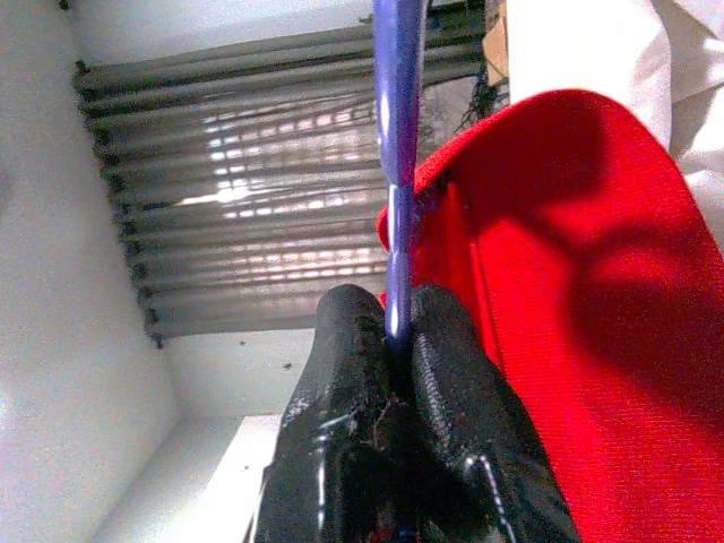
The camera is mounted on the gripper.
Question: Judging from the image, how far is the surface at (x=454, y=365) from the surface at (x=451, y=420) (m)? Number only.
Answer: 0.009

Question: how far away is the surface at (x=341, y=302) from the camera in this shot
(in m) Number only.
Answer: 0.084

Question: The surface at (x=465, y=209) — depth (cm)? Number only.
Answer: 15.1

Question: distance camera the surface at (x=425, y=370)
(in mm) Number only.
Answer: 68

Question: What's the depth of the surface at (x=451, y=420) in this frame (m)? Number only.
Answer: 0.061

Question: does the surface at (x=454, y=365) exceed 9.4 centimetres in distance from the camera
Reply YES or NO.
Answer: NO.

